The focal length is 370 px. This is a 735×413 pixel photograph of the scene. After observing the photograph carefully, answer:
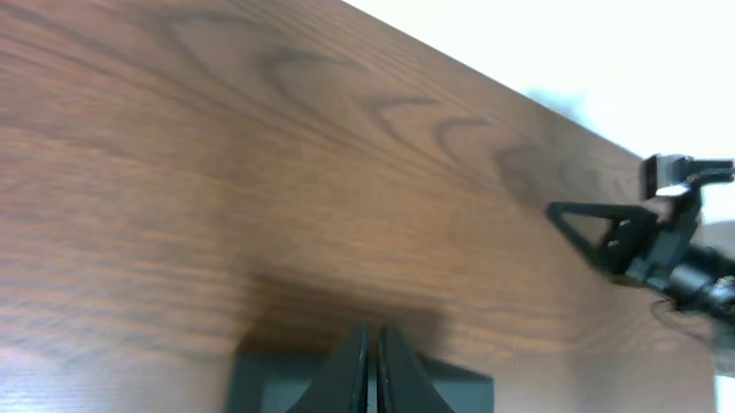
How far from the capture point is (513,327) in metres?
0.465

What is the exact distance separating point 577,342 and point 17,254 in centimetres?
62.3

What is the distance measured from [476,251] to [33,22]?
1.442 feet

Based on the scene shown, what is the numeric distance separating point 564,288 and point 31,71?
614 millimetres

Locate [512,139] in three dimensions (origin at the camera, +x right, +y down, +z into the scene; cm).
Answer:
(19.2, -9.2, 50.5)

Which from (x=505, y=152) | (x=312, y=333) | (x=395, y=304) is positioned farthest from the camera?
(x=505, y=152)

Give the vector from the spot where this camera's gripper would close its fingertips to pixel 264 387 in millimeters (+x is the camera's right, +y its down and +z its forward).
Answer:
(-63, 75, 128)

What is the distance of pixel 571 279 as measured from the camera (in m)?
0.542

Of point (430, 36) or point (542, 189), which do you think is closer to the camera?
point (430, 36)

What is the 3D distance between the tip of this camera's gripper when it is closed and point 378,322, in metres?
0.280

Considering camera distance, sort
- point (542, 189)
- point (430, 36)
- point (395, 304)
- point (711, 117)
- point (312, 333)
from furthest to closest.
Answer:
1. point (711, 117)
2. point (542, 189)
3. point (430, 36)
4. point (395, 304)
5. point (312, 333)

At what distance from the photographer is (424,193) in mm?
411

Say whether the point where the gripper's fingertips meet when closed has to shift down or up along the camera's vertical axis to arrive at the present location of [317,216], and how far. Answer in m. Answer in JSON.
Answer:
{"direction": "up", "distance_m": 0.025}

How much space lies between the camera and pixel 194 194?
0.289 m

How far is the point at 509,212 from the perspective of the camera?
484mm

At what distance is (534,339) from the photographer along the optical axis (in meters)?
0.484

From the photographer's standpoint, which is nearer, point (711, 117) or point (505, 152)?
point (505, 152)

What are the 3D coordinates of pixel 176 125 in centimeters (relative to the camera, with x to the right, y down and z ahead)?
(-15.1, -6.3, 28.7)

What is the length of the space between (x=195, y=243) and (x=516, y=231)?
0.383 metres

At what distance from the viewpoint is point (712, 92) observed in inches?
19.98

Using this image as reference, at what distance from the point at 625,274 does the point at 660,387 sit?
0.520 m

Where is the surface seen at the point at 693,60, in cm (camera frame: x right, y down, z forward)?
(39.4, -18.0, 45.2)

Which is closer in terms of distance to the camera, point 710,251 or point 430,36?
point 710,251

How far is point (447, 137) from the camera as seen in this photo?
0.440 meters

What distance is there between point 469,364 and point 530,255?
0.171 m

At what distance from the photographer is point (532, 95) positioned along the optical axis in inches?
21.00

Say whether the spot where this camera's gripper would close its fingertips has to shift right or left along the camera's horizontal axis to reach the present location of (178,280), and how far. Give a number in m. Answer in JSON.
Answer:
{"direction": "left", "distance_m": 0.143}
